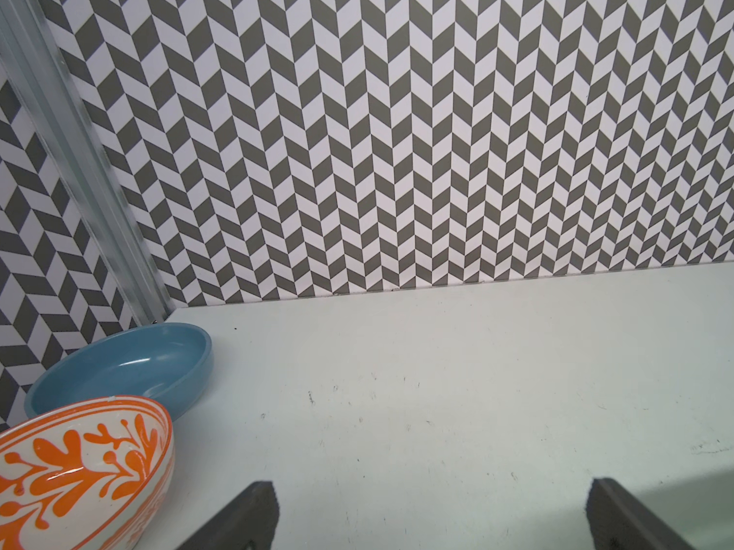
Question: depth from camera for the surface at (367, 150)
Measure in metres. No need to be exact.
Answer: 0.42 metres

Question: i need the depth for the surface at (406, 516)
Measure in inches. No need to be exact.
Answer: 8 inches

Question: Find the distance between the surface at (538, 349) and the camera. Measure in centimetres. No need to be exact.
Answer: 34 centimetres

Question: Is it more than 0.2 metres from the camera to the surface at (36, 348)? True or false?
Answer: True

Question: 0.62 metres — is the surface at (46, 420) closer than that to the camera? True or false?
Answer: True

